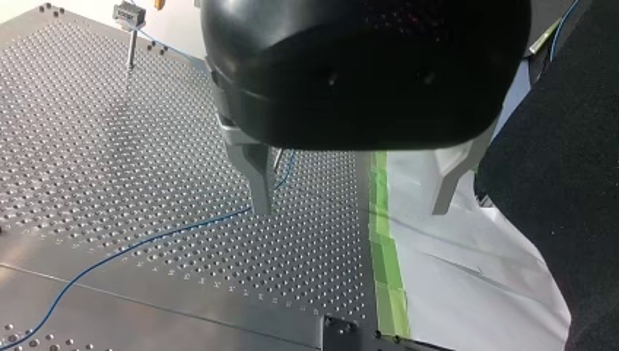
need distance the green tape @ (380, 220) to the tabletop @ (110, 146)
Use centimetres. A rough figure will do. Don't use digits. Forty-eight centimetres
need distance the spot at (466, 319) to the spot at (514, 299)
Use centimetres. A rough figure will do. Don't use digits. Fifteen centimetres
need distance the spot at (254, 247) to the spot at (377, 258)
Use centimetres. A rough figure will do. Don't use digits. Twenty-one centimetres
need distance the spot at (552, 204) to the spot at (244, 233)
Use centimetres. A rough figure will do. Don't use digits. Sixty-seven centimetres
